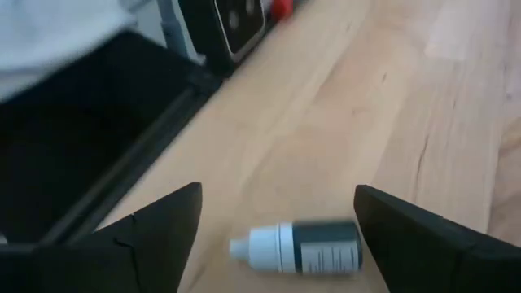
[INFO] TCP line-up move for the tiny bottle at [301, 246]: 5 mm right, 11 mm down
